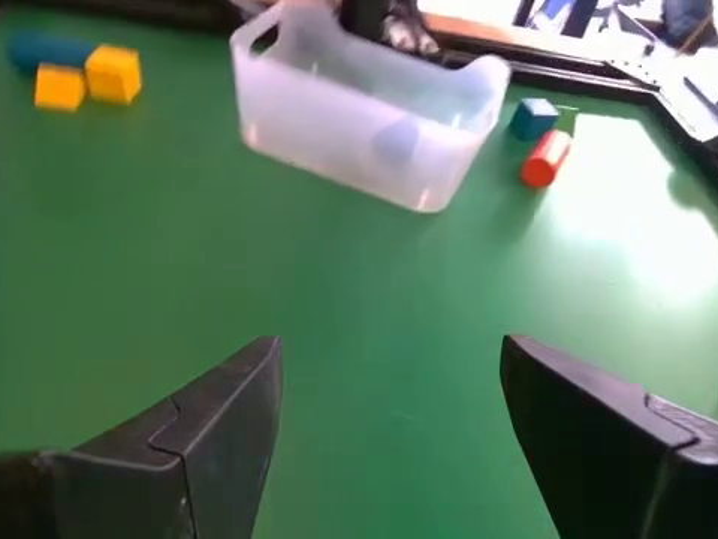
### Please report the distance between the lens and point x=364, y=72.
44.4 cm or so.

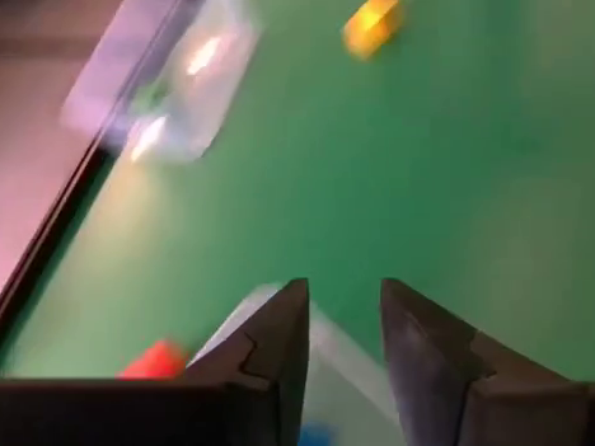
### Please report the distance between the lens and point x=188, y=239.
39.5 cm or so.

